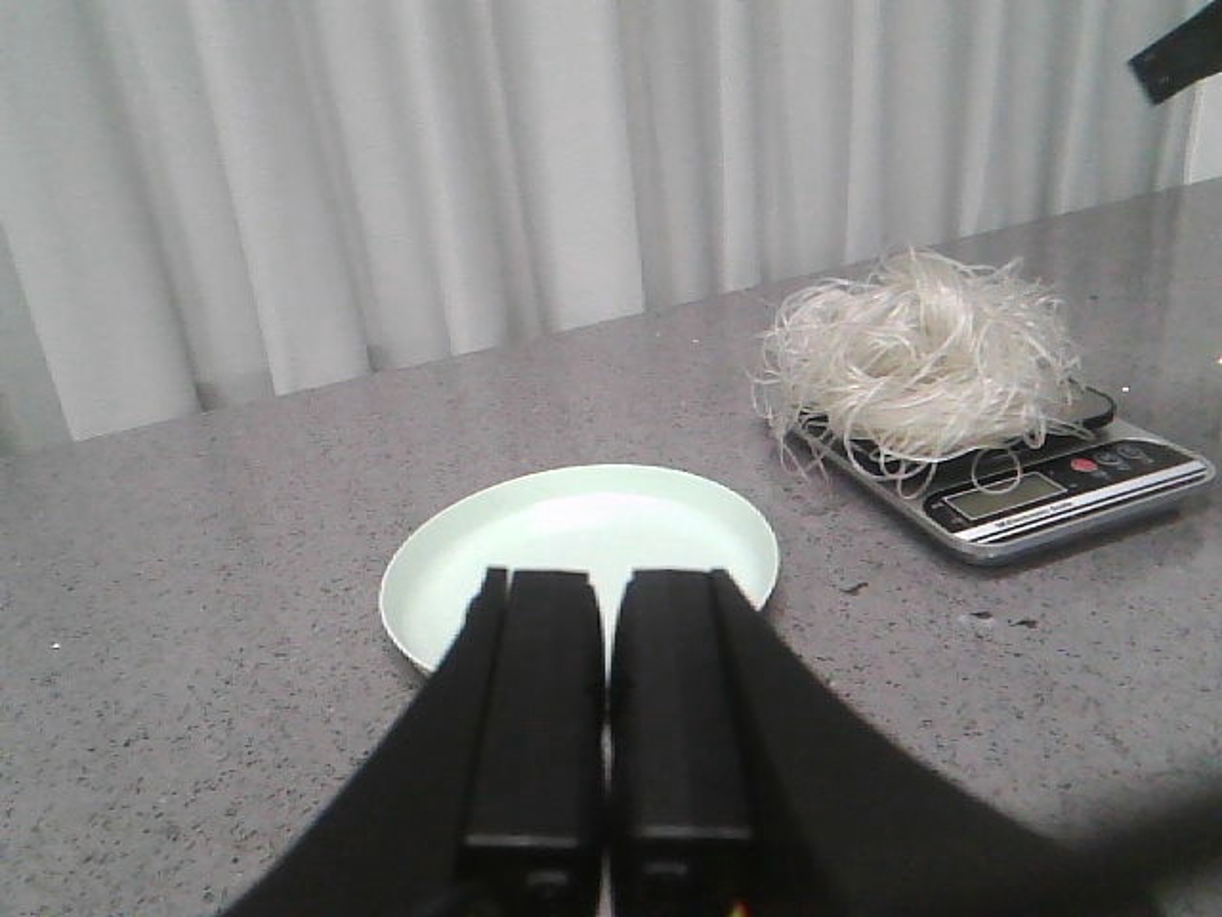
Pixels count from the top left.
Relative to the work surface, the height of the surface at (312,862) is twenty-one centimetres.
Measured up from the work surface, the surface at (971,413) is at six centimetres.
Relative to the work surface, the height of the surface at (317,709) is zero centimetres.
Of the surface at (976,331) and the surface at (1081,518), the surface at (976,331) is higher.
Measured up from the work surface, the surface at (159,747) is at zero centimetres.
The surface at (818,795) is twenty centimetres above the work surface.
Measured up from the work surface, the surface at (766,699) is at twenty centimetres.
